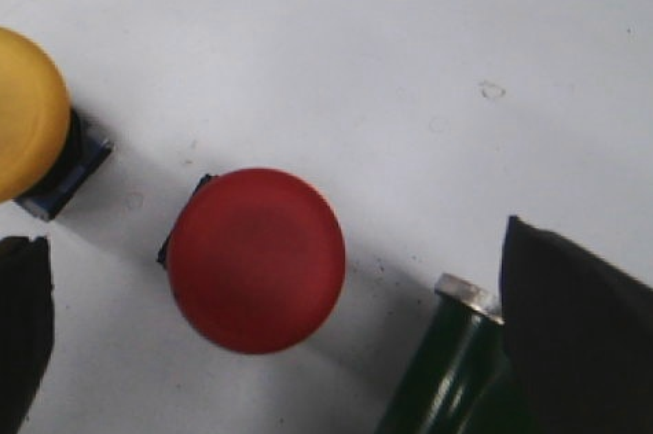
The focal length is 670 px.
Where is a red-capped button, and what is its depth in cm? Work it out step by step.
Position in the image: (255, 247)
Endpoints: (255, 169), (255, 352)
Size in pixels = 352 - 169 = 183 px
True size ≈ 3.8 cm
Depth = focal length * true size / size in pixels = 670 * 3.8 / 183 = 13.9 cm
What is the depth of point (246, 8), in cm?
23.0
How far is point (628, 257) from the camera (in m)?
0.236
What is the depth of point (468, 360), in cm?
15.2
